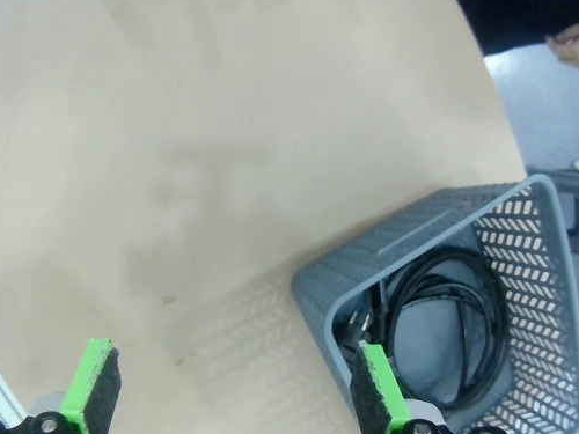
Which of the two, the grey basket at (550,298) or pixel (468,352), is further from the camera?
pixel (468,352)

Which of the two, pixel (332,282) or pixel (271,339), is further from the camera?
pixel (271,339)

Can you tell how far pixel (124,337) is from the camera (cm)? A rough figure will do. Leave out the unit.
34

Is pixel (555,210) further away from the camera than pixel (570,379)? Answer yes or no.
No.

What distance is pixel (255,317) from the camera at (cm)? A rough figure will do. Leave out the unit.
37

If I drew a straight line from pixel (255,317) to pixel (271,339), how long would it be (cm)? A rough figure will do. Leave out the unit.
3

